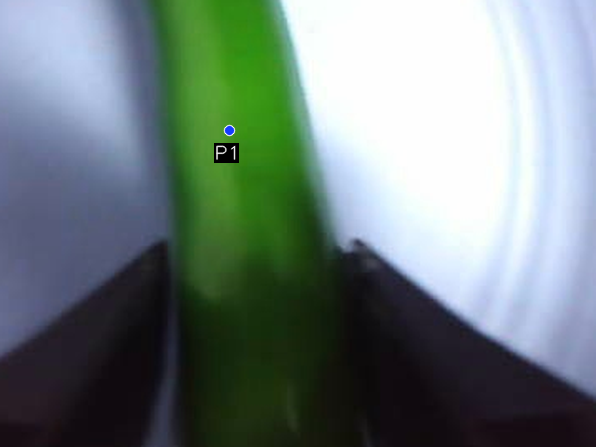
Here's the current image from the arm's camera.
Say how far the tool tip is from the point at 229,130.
~2.6 centimeters
